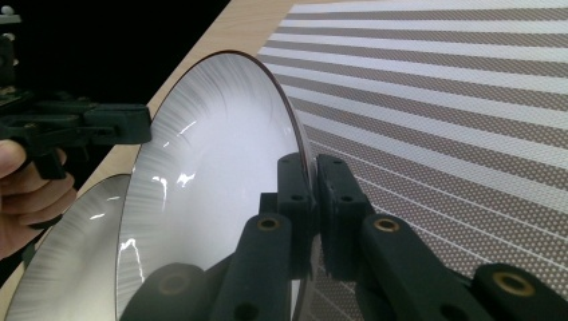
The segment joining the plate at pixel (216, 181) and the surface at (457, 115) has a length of 16 cm.
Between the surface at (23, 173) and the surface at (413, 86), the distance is 29 cm.
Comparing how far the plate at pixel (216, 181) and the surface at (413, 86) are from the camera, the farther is the surface at (413, 86).
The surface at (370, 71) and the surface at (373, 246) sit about 21 cm from each other.
